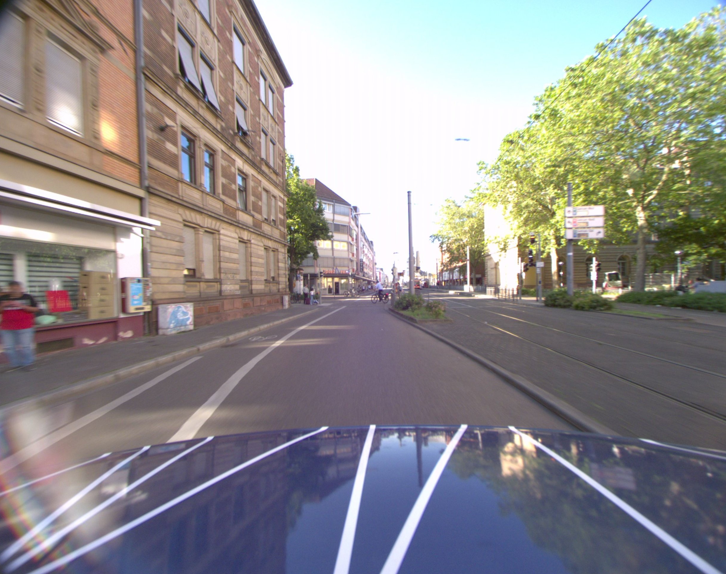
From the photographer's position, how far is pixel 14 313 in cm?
519

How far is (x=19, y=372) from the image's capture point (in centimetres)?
542

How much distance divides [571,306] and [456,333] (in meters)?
9.55

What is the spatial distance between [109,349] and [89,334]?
61 cm

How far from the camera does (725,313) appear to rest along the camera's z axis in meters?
11.8

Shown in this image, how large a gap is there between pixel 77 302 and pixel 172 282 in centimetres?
239

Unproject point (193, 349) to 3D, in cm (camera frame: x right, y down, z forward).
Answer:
(-467, 173, 765)

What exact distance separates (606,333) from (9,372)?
13.3 m

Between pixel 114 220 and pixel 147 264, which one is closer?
pixel 114 220

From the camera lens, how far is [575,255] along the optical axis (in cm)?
3439

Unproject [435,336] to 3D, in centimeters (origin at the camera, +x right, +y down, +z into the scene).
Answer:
(205, 139, 748)

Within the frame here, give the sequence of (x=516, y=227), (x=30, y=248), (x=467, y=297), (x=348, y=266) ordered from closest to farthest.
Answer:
(x=30, y=248), (x=467, y=297), (x=516, y=227), (x=348, y=266)

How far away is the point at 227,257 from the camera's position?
1309cm

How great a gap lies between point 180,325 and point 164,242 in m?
2.90

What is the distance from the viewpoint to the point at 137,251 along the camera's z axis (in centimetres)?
856

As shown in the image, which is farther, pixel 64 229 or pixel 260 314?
pixel 260 314

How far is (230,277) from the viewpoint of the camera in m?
13.3

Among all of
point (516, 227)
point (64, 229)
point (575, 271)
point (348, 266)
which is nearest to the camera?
point (64, 229)

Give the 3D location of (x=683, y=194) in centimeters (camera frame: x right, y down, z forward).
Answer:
(2136, -616, 1726)

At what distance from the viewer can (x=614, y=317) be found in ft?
32.5

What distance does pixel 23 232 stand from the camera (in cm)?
604

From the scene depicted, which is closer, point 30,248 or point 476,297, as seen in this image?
point 30,248

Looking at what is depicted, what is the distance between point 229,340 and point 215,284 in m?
4.64
